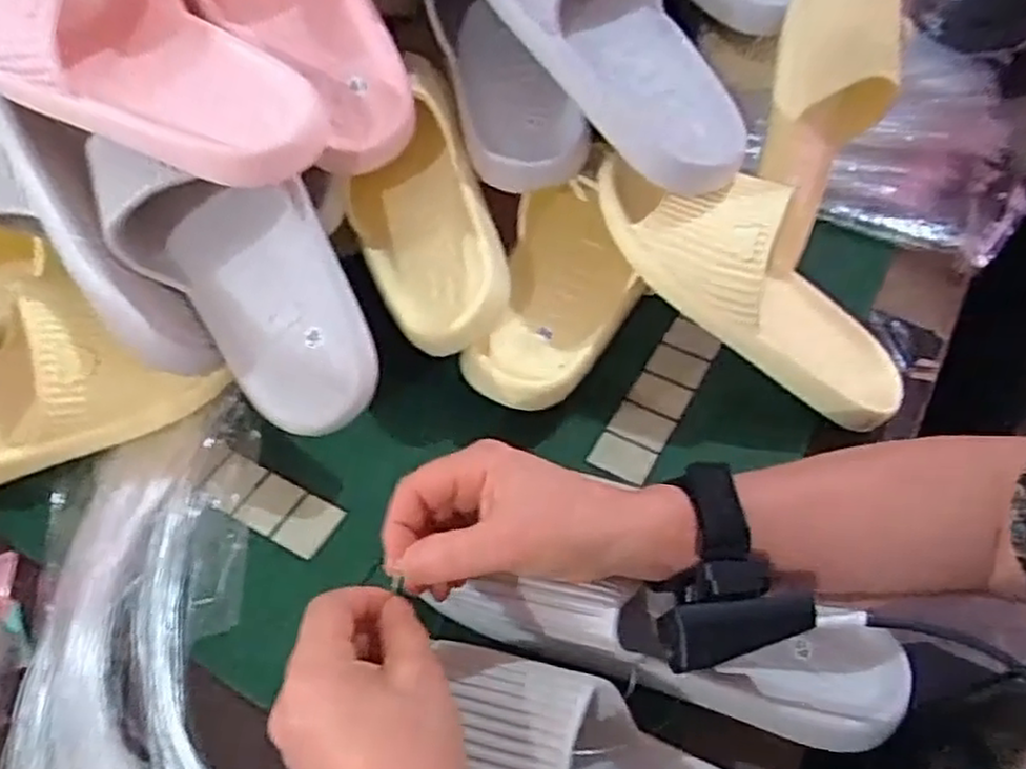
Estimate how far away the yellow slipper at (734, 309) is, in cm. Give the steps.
Edges: (601, 163), (902, 382)
Real size across the view ≈ 24.2 cm
Size in the image = sqrt((902 - 601)^2 + (382 - 163)^2) = 372 px
Focal length ≈ 780 px
Depth = focal length * real size / size in the image = 780 * 24.2 / 372 = 50.7 cm
